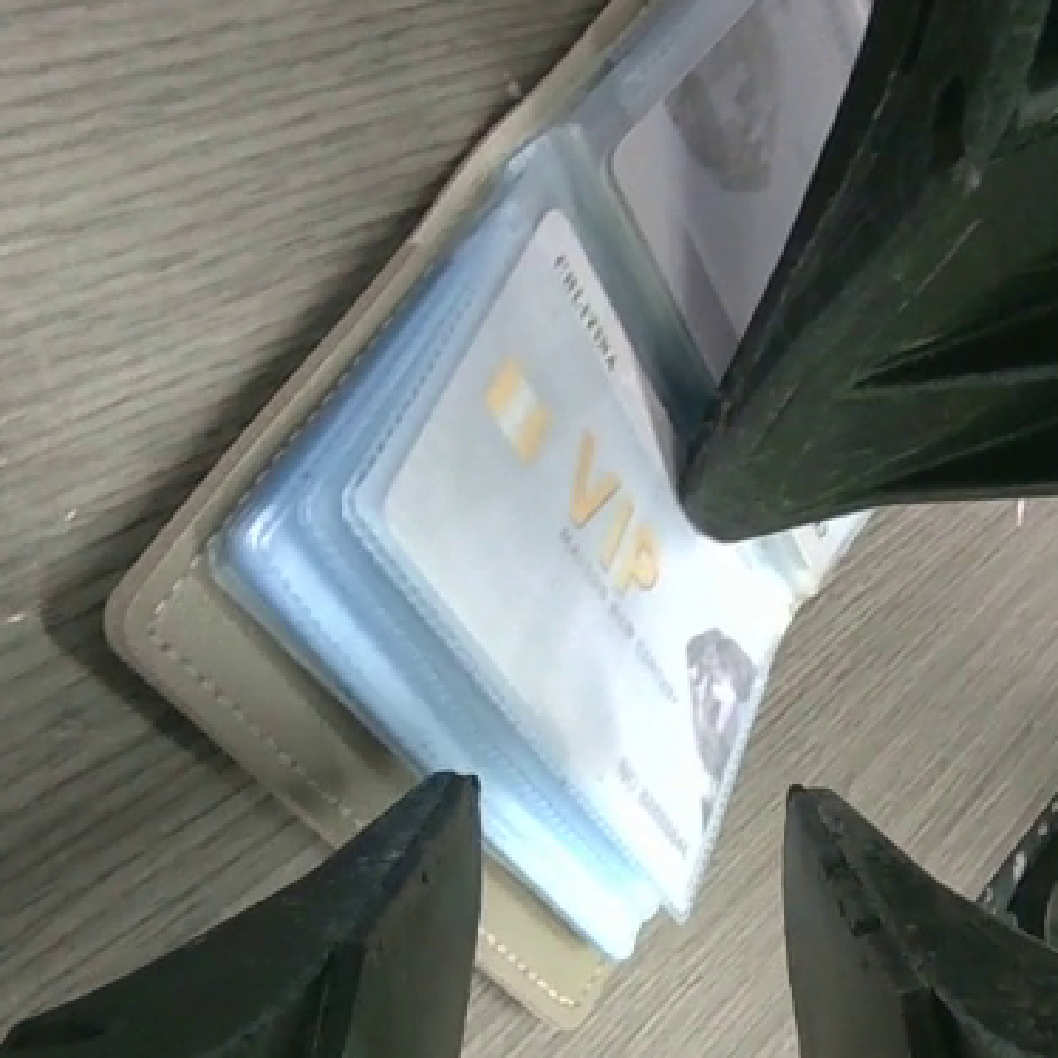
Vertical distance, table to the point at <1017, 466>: 0.05 m
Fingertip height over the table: 0.03 m
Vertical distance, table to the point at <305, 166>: 0.00 m
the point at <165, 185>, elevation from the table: 0.00 m
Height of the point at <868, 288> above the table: 0.05 m
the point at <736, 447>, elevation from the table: 0.02 m
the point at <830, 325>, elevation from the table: 0.04 m
